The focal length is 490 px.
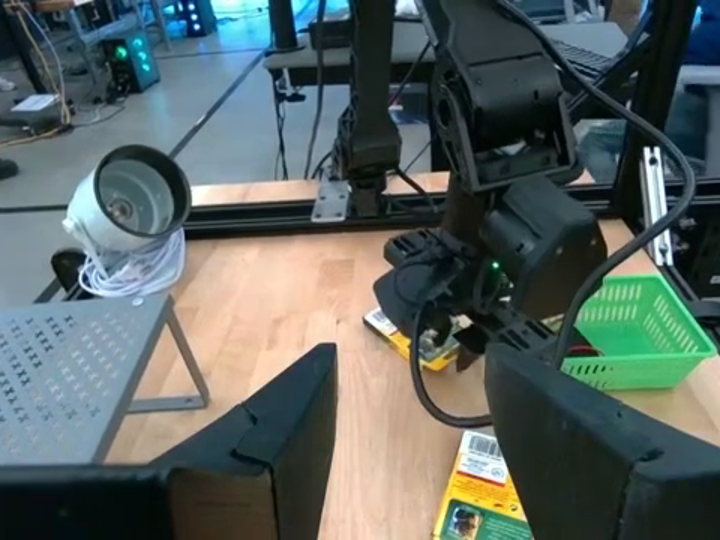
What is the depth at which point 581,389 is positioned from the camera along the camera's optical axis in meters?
0.080

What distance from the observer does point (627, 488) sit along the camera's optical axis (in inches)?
2.25

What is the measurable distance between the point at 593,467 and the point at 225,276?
62.4 centimetres

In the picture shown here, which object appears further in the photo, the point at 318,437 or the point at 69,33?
the point at 69,33

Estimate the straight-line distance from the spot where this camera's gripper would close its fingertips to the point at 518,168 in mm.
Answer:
231

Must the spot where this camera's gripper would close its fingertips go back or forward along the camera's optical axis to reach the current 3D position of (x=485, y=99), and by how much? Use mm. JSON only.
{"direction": "forward", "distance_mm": 178}

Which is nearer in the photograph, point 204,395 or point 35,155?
point 204,395

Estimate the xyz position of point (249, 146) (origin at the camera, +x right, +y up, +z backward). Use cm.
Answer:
(-71.1, 79.9, -315.7)

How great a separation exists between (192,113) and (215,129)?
56.2 cm

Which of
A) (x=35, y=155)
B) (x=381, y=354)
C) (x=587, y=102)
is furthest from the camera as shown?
(x=35, y=155)

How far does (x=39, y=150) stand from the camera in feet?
11.547

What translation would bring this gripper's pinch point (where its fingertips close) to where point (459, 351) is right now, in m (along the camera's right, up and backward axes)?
(0.079, -0.055, -0.333)

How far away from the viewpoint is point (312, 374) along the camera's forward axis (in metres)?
0.088

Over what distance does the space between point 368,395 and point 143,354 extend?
21.1cm

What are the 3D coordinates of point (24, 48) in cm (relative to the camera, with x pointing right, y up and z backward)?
(-261.4, 172.5, -381.2)

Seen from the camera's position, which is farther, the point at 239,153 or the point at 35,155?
the point at 35,155

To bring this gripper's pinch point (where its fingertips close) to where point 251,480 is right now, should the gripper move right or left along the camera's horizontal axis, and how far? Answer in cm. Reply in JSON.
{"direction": "left", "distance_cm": 2.4}

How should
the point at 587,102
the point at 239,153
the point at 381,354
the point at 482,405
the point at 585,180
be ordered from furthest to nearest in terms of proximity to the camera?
the point at 239,153 > the point at 585,180 > the point at 587,102 > the point at 381,354 > the point at 482,405

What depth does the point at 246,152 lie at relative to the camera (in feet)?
10.138

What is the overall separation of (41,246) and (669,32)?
2736 mm

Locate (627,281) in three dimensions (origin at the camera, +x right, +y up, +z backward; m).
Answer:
(0.273, -0.012, -0.489)

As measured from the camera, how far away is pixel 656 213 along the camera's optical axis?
59.6cm

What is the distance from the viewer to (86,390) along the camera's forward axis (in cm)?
32.7

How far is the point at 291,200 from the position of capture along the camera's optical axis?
771 mm

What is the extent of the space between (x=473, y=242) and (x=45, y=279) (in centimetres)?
238.2

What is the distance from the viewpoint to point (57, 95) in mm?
3882

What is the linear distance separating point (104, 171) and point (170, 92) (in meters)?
4.393
